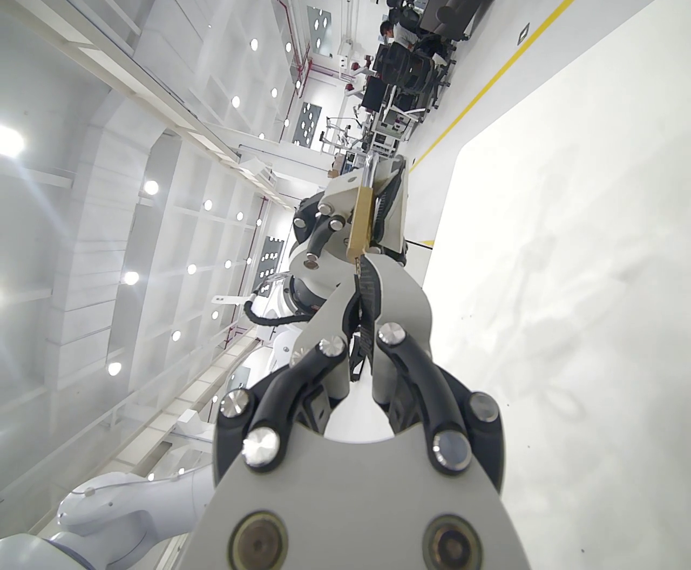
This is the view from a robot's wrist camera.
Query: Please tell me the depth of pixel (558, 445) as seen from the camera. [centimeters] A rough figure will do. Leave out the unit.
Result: 20
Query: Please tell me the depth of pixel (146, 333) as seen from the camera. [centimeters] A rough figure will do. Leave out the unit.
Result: 429
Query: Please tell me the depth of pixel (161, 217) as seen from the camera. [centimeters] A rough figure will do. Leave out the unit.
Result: 408
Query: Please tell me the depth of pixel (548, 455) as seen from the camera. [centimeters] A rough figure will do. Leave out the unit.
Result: 21
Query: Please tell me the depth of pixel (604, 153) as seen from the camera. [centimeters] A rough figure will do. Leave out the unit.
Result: 23
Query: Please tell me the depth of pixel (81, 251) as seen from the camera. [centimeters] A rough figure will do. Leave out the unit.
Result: 299
